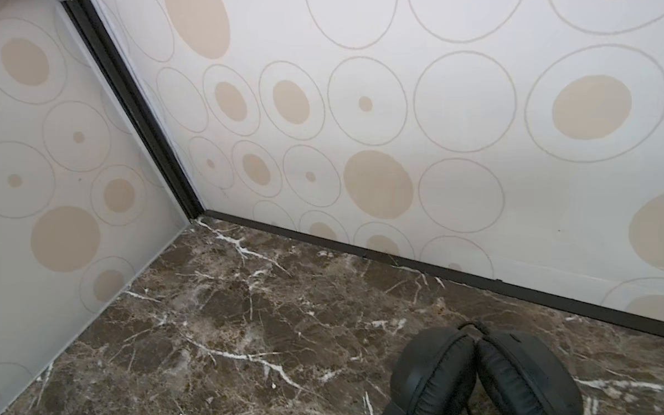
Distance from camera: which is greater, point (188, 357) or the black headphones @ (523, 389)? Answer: point (188, 357)
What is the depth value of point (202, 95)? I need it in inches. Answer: 23.4
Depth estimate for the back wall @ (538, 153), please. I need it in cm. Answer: 39.6
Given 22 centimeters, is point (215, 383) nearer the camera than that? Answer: nope
